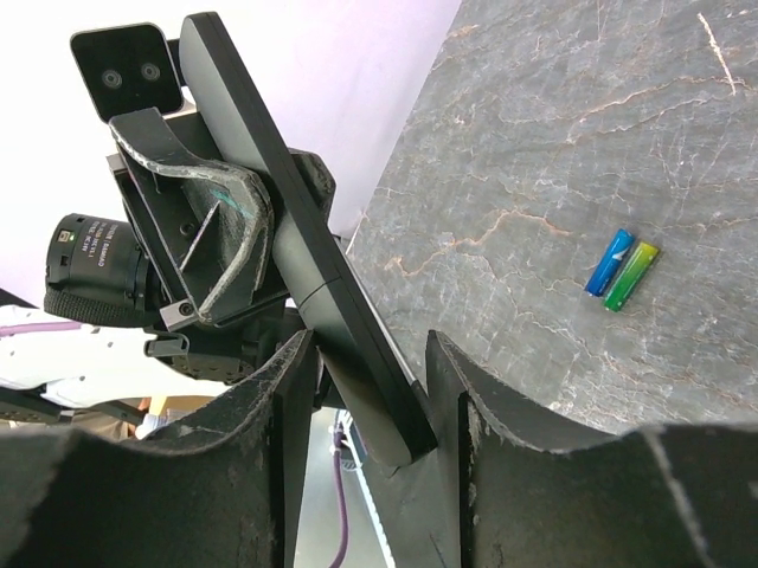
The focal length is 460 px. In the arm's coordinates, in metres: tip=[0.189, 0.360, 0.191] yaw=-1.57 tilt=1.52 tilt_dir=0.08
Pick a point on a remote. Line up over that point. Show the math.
Remote: at (284, 225)
Spot straight below the gripper: (369, 341)
Offset right in the image ≈ 0.013 m, after correcting for the viewing angle (in raw pixels, the point is left of the landing spot)
Offset up in the image ≈ 0.023 m
Image right, in the arm's axes = (cos(yaw), sin(yaw)) = (cos(-1.57), sin(-1.57)) = (0.001, -1.000)
Image up, in the arm's axes = (-sin(yaw), cos(yaw)) = (1.000, 0.001)
Move = offset right * image right + offset up * image up = 0.013 * (0.001, -1.000) + 0.023 * (1.000, 0.001) = (0.023, -0.013) m
Goal = tip + move = (0.189, 0.360) + (0.023, -0.013) = (0.212, 0.347) m
Length of the move = sqrt(0.023^2 + (-0.013)^2) = 0.026 m
Already lined up (within 0.02 m)? 0.026 >= 0.02, so no
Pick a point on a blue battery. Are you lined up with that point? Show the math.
Blue battery: at (611, 263)
Spot straight below the gripper: (369, 341)
Offset right in the image ≈ 0.001 m
Offset up in the image ≈ 0.097 m
Image right, in the arm's axes = (cos(yaw), sin(yaw)) = (cos(-1.57), sin(-1.57)) = (0.001, -1.000)
Image up, in the arm's axes = (-sin(yaw), cos(yaw)) = (1.000, 0.001)
Move = offset right * image right + offset up * image up = 0.001 * (0.001, -1.000) + 0.097 * (1.000, 0.001) = (0.097, -0.001) m
Goal = tip + move = (0.189, 0.360) + (0.097, -0.001) = (0.286, 0.359) m
Length of the move = sqrt(0.097^2 + (-0.001)^2) = 0.097 m
Lined up (within 0.02 m)? 0.097 >= 0.02, so no
